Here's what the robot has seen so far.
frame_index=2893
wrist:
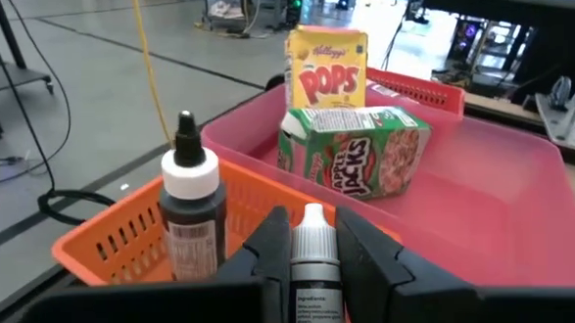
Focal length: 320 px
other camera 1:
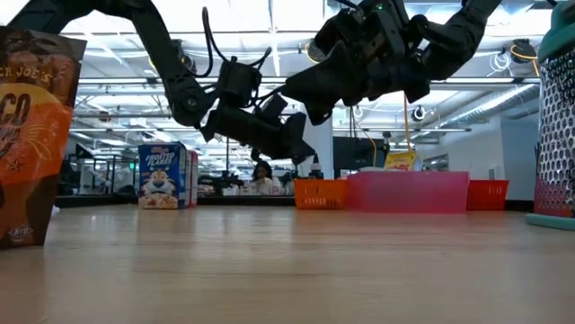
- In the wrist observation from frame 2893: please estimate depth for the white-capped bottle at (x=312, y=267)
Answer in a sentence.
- In camera coordinates, the white-capped bottle at (x=312, y=267) has a depth of 0.09 m.
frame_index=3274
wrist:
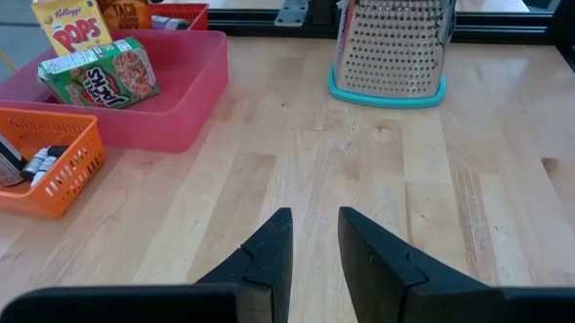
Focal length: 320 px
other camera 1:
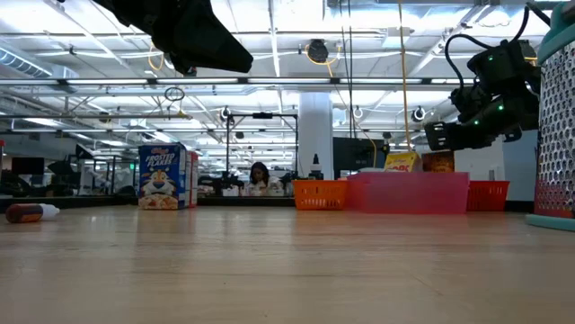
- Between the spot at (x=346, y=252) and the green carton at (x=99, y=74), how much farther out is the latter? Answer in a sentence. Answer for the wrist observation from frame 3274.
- The depth gap between the spot at (x=346, y=252) and the farther green carton at (x=99, y=74) is 0.30 m.
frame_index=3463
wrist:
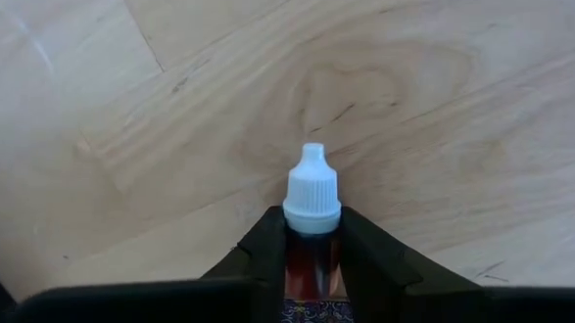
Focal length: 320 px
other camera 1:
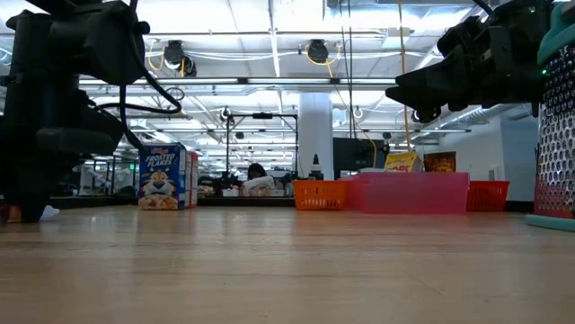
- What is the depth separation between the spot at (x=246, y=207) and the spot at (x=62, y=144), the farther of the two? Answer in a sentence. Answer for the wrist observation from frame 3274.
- The spot at (x=62, y=144) sits deeper in the scene than the spot at (x=246, y=207), by 0.06 m.
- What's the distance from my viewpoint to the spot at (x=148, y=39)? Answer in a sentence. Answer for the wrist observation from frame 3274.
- The range from the camera to the spot at (x=148, y=39) is 0.48 m.
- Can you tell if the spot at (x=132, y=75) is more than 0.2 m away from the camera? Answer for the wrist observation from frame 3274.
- Yes.
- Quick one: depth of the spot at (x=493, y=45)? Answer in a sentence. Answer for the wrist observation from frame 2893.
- In camera coordinates, the spot at (x=493, y=45) has a depth of 3.23 m.
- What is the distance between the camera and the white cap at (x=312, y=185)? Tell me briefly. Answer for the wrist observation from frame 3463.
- The depth of the white cap at (x=312, y=185) is 0.09 m.
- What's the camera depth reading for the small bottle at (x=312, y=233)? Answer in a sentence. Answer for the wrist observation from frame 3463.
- The small bottle at (x=312, y=233) has a depth from the camera of 0.09 m.
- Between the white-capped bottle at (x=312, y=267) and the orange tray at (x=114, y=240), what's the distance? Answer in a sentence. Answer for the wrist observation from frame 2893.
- A straight line from the white-capped bottle at (x=312, y=267) to the orange tray at (x=114, y=240) would be 0.14 m long.
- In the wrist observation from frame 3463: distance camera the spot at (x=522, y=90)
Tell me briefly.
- The spot at (x=522, y=90) is at a depth of 0.08 m.
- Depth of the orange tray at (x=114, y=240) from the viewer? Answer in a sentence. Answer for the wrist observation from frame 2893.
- By my estimate, the orange tray at (x=114, y=240) is 0.18 m from the camera.
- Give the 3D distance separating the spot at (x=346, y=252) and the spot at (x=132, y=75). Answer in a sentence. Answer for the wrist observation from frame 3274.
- The spot at (x=346, y=252) and the spot at (x=132, y=75) sit about 0.42 m from each other.
